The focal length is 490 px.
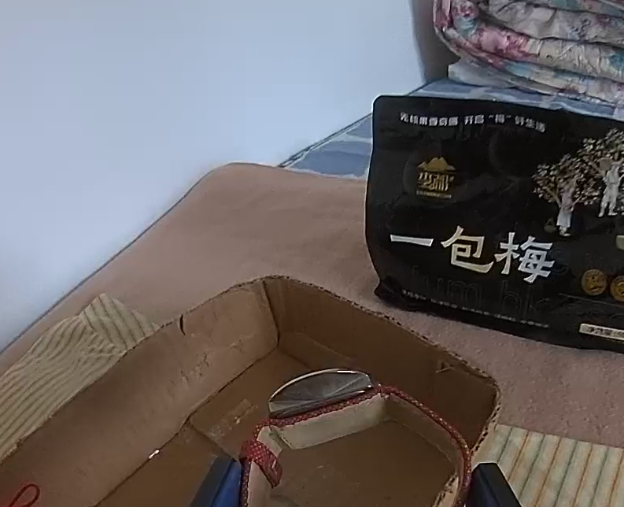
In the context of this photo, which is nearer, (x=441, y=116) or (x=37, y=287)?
(x=441, y=116)

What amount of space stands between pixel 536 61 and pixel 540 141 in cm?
76.8

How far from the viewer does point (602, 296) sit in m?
0.269

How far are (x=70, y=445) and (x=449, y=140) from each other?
292 mm

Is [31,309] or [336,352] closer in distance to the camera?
[336,352]

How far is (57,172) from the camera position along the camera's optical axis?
435 millimetres

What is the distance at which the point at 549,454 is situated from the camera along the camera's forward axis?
0.221 meters

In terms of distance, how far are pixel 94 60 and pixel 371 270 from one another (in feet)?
1.158

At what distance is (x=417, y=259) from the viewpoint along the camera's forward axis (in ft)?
1.082

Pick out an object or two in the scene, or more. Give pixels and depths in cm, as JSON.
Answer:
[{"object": "red strap", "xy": [346, 502], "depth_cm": 21.7}, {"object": "black bag", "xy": [544, 227], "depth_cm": 28.9}, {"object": "folded quilt", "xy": [599, 30], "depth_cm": 78.5}]

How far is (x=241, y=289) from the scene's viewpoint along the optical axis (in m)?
0.288

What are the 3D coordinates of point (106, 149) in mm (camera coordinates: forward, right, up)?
(477, -217, 117)

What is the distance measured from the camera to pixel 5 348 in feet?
1.340

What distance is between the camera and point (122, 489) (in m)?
0.240

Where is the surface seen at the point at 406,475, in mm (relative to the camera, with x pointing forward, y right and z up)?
(225, 48, -112)

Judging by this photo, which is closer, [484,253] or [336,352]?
[336,352]

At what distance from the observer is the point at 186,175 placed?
22.81 inches

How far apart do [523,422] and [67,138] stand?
46.6 centimetres
